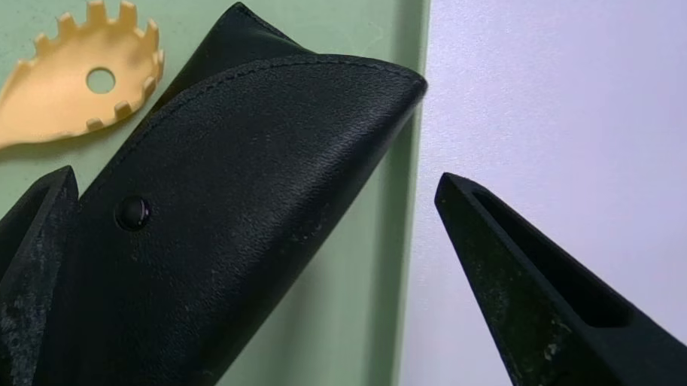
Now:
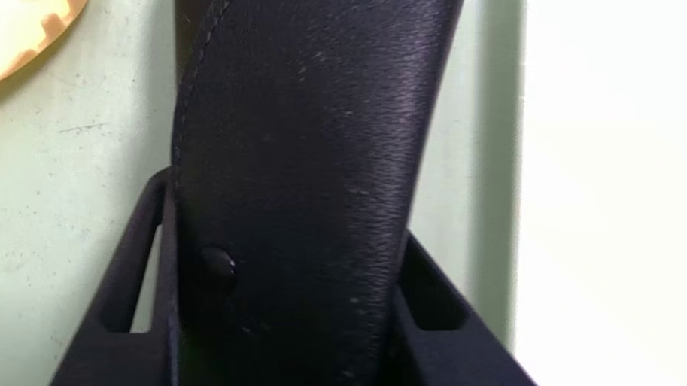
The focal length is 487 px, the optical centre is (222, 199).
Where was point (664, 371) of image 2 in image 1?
hidden
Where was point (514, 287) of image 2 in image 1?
[411, 271]
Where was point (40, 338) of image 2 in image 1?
hidden
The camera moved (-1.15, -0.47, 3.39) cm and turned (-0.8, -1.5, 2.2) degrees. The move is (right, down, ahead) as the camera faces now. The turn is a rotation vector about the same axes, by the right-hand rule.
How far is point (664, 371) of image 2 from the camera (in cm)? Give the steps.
Match in image 1: hidden, so can't triangulate
Estimated depth ≈ 14.8 cm
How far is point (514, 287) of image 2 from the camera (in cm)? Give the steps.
Match in image 1: (411, 271)
Lens distortion: small
Without the rotation = (411, 271) rotated by (0.8, 1.5, -2.2) degrees = (428, 257)
Parallax in x = 428 − 514 = -86 px
Pixels from centre = 428 − 222 = 206 px
Depth = (focal length × move right − pixels from centre × move ahead) ÷ parallax = (487 × (-1.15) − 206 × 3.39) ÷ (-86) = (-560.05 − 698.34) ÷ (-86) = -1258.39 ÷ (-86) = 14.6 cm
